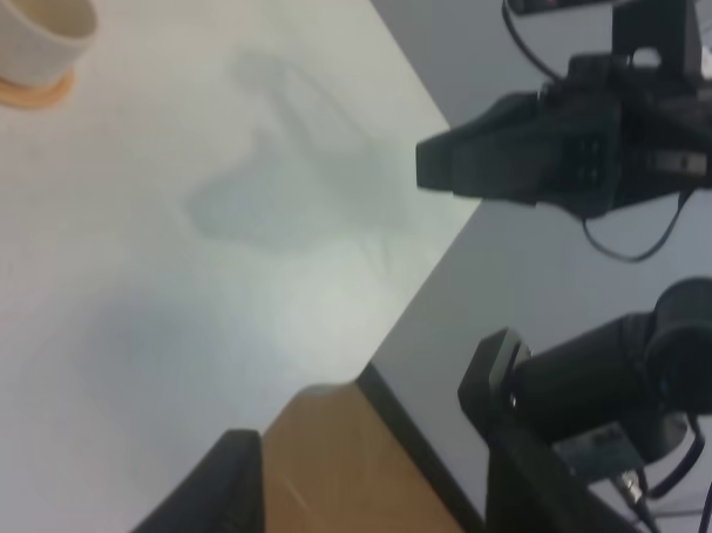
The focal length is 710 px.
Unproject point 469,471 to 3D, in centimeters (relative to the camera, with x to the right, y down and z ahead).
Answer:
(20.0, 36.1, 126.1)

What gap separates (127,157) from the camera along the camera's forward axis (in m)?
0.376

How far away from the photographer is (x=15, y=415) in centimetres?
27.9

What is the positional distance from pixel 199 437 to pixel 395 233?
0.867 ft

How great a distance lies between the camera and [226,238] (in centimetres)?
41.0

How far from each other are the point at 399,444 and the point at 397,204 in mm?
701

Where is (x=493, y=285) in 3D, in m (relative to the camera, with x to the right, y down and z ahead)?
(0.194, 0.026, 1.007)

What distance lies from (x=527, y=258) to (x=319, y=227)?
0.546 m

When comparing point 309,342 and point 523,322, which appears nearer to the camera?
point 309,342

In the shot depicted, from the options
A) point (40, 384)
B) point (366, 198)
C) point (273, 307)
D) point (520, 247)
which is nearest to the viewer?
point (40, 384)

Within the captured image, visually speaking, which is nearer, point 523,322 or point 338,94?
point 338,94

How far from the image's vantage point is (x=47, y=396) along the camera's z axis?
0.958 feet

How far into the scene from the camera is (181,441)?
13.07 inches

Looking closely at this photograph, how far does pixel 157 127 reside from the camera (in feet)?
1.323

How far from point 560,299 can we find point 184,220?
0.704m

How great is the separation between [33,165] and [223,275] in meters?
0.112

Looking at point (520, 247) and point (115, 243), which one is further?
point (520, 247)

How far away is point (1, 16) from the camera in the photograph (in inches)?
11.52

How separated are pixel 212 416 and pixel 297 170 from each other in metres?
0.200

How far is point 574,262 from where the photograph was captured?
3.108ft

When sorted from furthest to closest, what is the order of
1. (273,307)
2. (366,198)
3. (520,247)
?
(520,247) → (366,198) → (273,307)

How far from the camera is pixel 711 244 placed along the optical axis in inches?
34.54

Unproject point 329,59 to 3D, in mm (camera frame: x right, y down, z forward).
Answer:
(-22, -172, 594)
